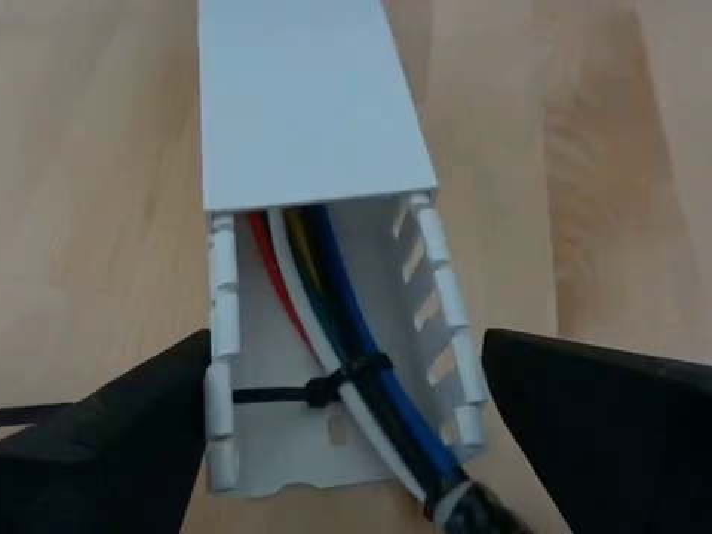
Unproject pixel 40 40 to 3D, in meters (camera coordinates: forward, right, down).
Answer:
(0.189, -0.132, -0.095)

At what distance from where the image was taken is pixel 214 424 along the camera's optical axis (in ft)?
0.277

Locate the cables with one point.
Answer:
(333,319)

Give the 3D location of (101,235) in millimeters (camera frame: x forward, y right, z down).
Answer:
(150, -83, -10)

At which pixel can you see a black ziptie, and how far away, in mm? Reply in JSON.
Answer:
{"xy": [281, 398], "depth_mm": 123}

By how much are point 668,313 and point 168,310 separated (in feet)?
0.493

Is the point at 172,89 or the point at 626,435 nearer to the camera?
the point at 626,435

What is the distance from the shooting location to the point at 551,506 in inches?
3.36

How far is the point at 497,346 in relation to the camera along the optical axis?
10.4 centimetres

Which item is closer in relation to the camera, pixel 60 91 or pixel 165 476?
pixel 165 476

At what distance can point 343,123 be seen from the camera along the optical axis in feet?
0.382

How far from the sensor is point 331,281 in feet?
0.414

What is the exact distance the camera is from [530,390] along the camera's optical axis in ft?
0.299

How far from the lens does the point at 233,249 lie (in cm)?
9.8

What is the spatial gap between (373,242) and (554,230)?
0.063 m

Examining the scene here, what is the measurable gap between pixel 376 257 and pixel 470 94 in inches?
3.51

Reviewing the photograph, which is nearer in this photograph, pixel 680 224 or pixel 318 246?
pixel 318 246

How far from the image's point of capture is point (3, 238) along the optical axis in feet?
0.480

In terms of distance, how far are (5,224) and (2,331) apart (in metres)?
0.039
